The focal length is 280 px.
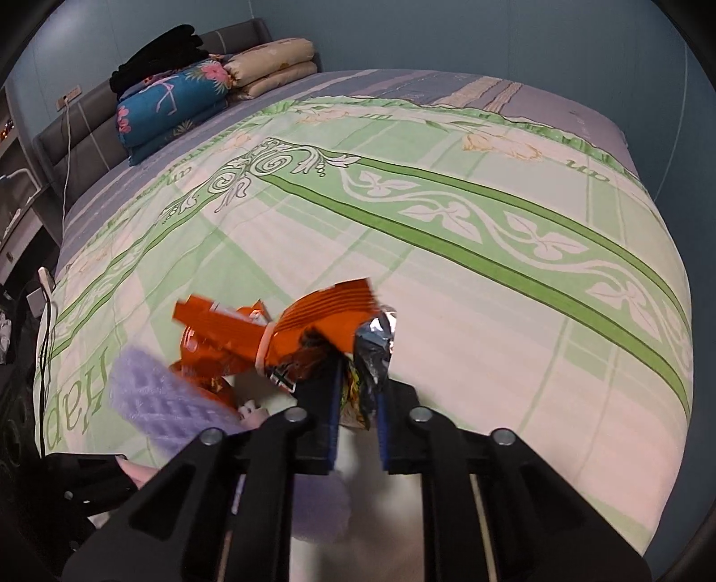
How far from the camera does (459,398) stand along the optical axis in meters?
0.133

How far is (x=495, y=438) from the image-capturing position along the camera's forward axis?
65 mm

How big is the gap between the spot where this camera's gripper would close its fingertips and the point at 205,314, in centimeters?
8.5

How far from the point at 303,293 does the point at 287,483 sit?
0.536 ft

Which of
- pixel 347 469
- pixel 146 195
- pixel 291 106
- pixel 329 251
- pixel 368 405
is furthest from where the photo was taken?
pixel 291 106

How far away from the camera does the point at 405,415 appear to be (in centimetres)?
8.0

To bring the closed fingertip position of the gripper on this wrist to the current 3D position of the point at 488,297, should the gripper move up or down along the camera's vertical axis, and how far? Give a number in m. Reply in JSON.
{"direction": "up", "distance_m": 0.033}

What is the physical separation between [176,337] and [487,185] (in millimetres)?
325

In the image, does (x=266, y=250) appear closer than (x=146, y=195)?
Yes

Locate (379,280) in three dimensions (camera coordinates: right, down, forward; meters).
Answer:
(0.016, -0.008, 0.199)

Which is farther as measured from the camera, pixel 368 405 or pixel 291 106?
pixel 291 106

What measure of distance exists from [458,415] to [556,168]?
29.6 centimetres

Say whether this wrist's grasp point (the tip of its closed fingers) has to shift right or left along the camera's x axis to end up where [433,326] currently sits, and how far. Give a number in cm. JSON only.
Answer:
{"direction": "right", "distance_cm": 4.6}

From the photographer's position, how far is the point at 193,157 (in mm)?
510

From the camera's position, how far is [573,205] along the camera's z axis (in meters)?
0.193

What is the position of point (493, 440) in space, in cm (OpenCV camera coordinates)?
(3.9, 4.3, 6.4)

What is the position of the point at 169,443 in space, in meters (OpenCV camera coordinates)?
(-0.077, 0.062, 0.080)

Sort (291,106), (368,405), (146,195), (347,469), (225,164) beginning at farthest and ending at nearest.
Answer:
1. (291,106)
2. (146,195)
3. (225,164)
4. (347,469)
5. (368,405)

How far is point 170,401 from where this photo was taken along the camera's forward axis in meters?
0.092

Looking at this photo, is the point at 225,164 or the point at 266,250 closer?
the point at 266,250

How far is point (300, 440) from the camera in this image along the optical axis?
69 millimetres

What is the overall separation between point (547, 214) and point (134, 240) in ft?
1.848

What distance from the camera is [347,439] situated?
0.135 meters

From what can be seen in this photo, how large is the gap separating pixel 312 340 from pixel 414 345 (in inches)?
2.99

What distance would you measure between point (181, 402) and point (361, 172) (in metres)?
0.288

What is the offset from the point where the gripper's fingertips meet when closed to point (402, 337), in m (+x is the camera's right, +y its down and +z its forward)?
(0.027, -0.008, 0.037)

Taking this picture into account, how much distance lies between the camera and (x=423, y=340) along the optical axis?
6.36 inches
